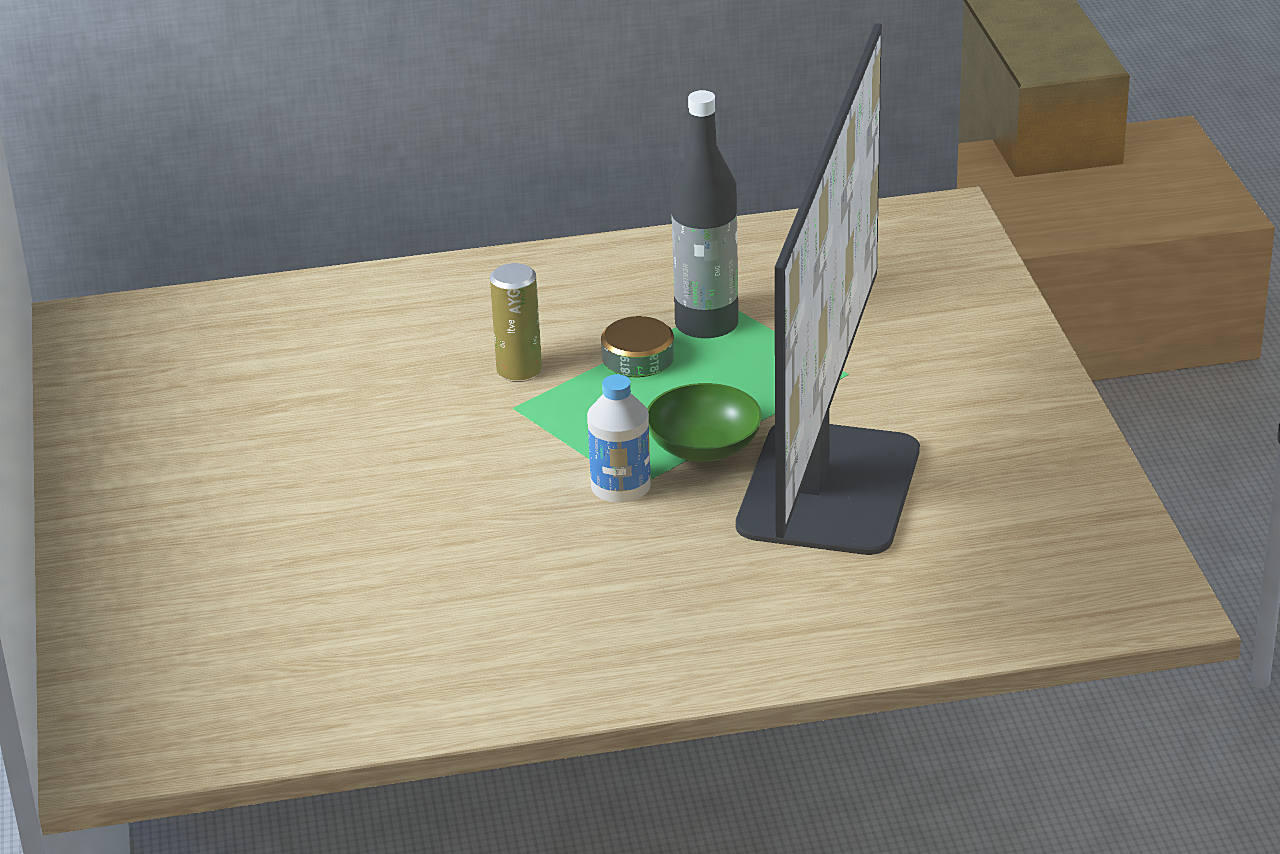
Question: From this vantage point, how far off is the bowl at (704,421)? Tell me briefly.
Answer: The depth is 10.4 feet.

Question: The point at (784,505): less than 7 feet from camera? (yes/no)
Answer: no

Question: I'm wondering how far the bowl at (704,421) is from the can at (637,346). Tell me briefly.
Answer: About 0.5 feet.

